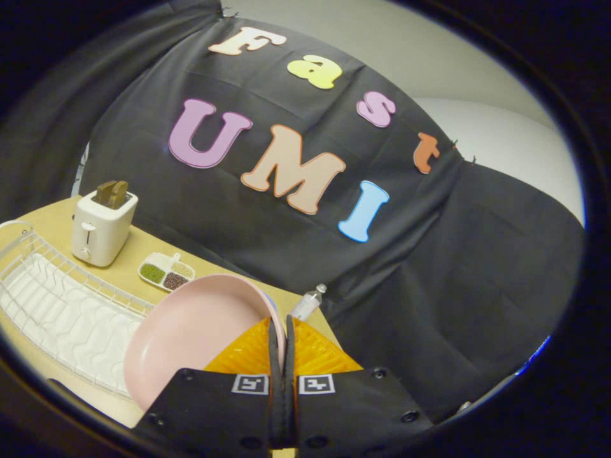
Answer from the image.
Q: Point to a wooden table. (Use "missing" if it's out of view.)
A: <140, 254>
Q: How far back from the lens is the spot at pixel <344, 216>?
A: about 0.911 m
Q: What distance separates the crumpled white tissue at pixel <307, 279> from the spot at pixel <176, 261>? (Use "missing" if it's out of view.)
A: missing
Q: How far are the spot at pixel <251, 203> and the spot at pixel <216, 200> from each other?
A: about 0.140 m
